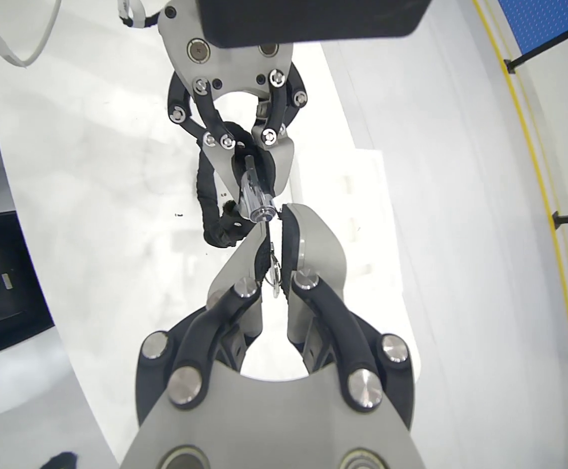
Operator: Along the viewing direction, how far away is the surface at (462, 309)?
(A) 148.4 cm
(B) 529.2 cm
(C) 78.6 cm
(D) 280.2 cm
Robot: A
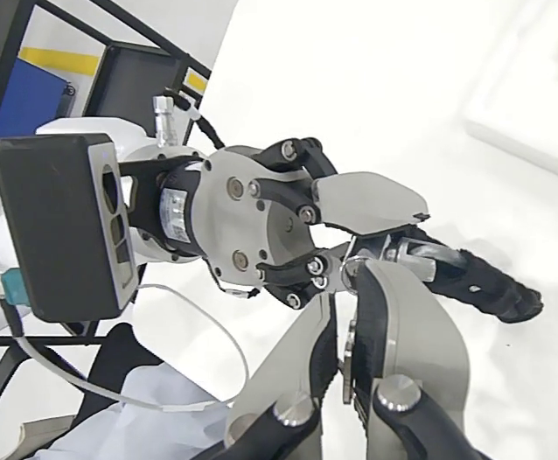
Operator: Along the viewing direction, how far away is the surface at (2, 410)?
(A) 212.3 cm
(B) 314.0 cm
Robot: A
